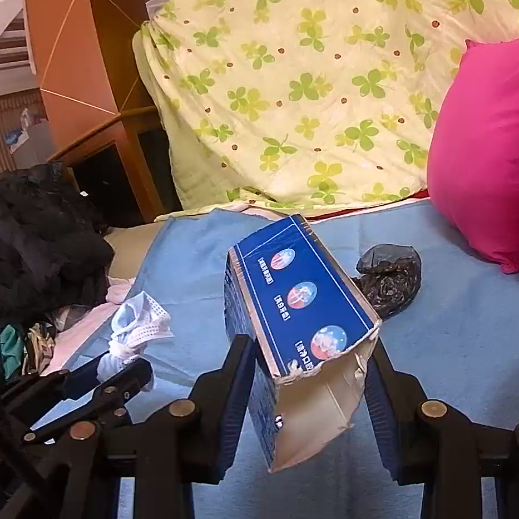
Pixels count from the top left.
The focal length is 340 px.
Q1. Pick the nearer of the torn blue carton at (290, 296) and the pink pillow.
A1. the torn blue carton

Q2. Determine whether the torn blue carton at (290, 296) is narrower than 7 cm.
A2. yes

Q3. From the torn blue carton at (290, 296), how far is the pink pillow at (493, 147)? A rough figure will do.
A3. about 44 cm

